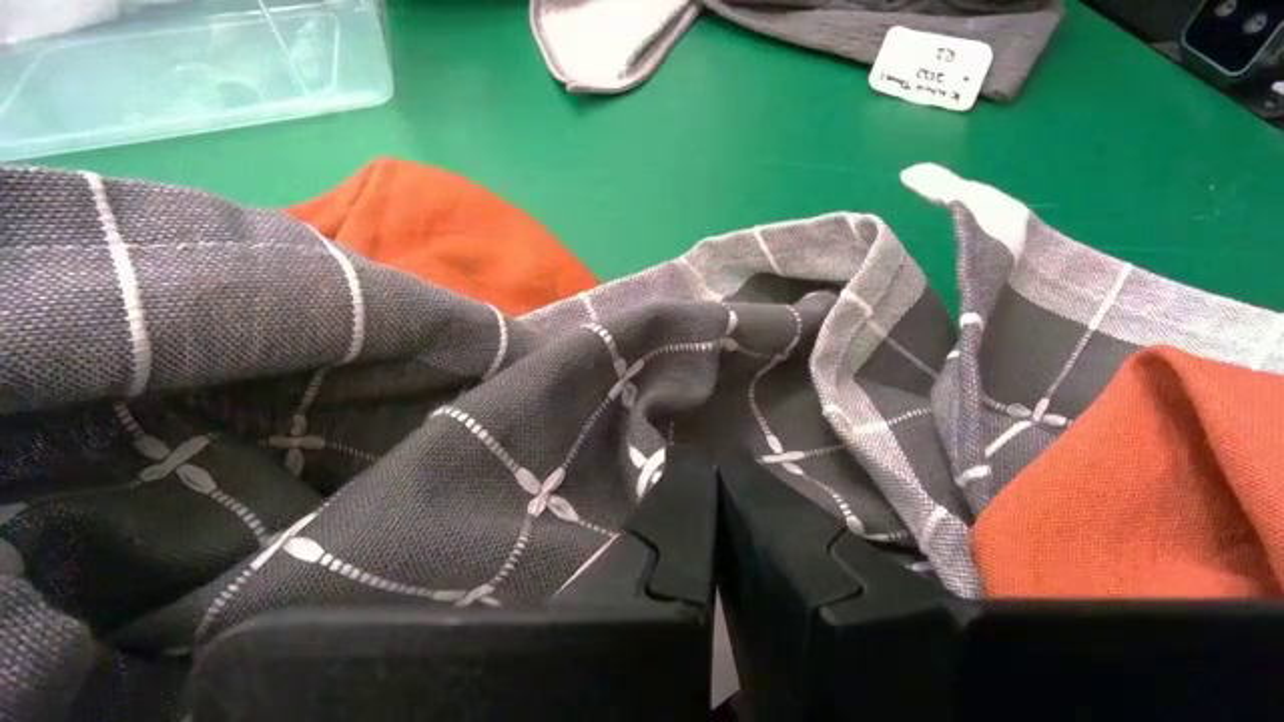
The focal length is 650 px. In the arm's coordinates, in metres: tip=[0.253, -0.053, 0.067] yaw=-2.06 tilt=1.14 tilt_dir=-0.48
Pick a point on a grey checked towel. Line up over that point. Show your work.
Grey checked towel: at (600, 462)
Spot straight below the gripper: (696, 641)
Gap right in the picture ~ -0.021 m
Gap up in the picture ~ 0.017 m
Picture right, in the arm's axes = (cos(yaw), sin(yaw)) = (cos(-2.06), sin(-2.06)) = (-0.470, -0.883)
Picture up, in the arm's axes = (-sin(yaw), cos(yaw)) = (0.883, -0.470)
Move = gap right * picture right + gap up * picture up = -0.021 * (-0.470, -0.883) + 0.017 * (0.883, -0.470) = (0.025, 0.011) m
Target = tip + move = (0.253, -0.053) + (0.025, 0.011) = (0.278, -0.042) m
Distance to move = sqrt(0.025**2 + 0.011**2) = 0.027 m
Lined up already (within 0.02 m)? 0.027 >= 0.02, so no
